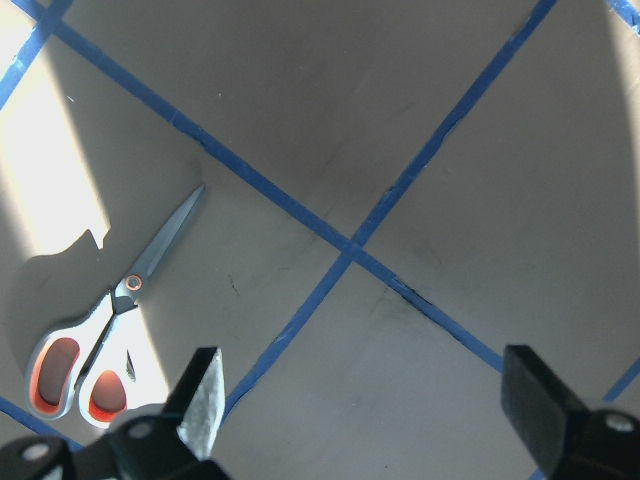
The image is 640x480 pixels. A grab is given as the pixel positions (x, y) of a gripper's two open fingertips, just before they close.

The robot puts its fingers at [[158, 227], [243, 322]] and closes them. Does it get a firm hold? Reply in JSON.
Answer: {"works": false, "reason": "slips"}

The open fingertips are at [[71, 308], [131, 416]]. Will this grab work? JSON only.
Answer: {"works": true}

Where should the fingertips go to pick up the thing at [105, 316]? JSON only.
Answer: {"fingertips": [[23, 346], [150, 375]]}

